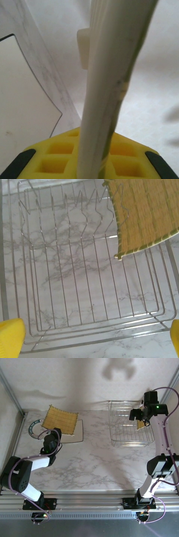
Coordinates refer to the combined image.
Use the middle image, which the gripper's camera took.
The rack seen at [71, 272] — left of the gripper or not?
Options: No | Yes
Yes
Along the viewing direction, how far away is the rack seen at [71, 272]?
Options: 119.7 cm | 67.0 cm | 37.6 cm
37.6 cm
